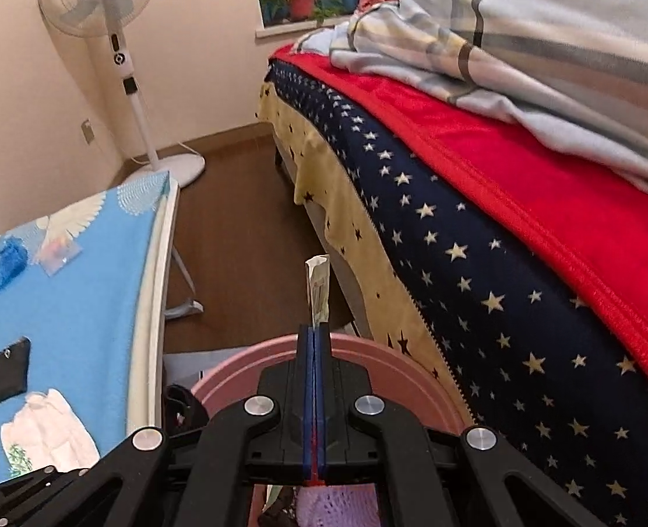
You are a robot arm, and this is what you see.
Query: Could you check which is nearer to the camera, the point at column 27, row 182 or the point at column 50, row 152?
[1] the point at column 50, row 152
[2] the point at column 27, row 182
Result: 2
Query: Give the depth of the point at column 259, row 166 relative to the camera.
[1] 47.3 cm
[2] 80.3 cm
[3] 27.9 cm
[4] 136.3 cm
Result: 4
Query: Seen from the camera, which is farther off, the point at column 561, row 294 or the point at column 363, row 481?
[1] the point at column 561, row 294
[2] the point at column 363, row 481
Result: 1
